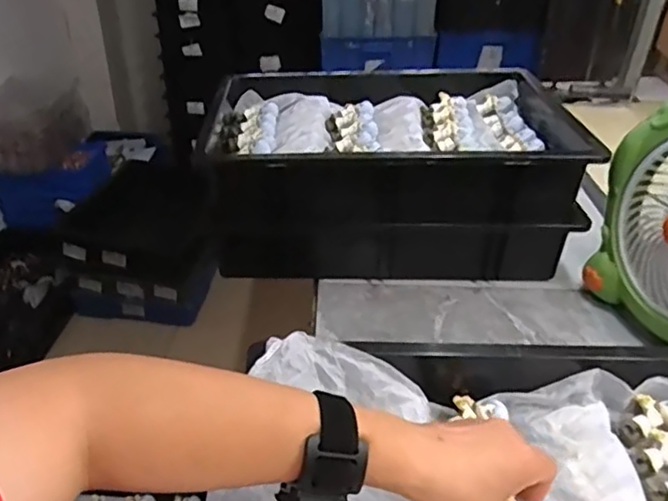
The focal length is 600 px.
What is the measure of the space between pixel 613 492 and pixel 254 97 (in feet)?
2.216

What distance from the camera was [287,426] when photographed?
0.317 metres

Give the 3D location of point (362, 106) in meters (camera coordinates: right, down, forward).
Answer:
(0.038, -0.202, 0.852)

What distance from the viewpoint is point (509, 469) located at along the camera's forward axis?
0.363 metres

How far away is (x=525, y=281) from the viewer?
2.401ft

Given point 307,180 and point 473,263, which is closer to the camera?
point 307,180

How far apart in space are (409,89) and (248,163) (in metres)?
0.354

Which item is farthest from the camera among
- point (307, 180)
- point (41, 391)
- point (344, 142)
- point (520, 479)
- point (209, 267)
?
point (209, 267)

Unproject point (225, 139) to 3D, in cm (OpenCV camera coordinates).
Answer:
(-15.4, -15.7, 83.6)

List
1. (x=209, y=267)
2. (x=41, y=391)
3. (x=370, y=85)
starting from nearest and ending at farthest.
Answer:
1. (x=41, y=391)
2. (x=370, y=85)
3. (x=209, y=267)

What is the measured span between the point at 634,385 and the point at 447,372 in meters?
0.141

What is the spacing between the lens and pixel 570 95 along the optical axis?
4.038 ft

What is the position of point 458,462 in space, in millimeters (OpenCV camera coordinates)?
(69, 119, 346)

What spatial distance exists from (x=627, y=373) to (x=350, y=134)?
0.432m

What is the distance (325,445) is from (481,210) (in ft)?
1.357

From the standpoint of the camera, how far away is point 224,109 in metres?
0.859

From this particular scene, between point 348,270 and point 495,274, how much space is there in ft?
0.560

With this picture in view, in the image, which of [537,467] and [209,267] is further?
[209,267]

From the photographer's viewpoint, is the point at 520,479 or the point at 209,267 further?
the point at 209,267

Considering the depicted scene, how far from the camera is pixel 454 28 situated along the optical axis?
2097mm

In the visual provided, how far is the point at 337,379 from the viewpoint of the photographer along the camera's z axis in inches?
18.92

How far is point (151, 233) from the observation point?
6.261 ft

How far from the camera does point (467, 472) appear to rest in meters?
0.346
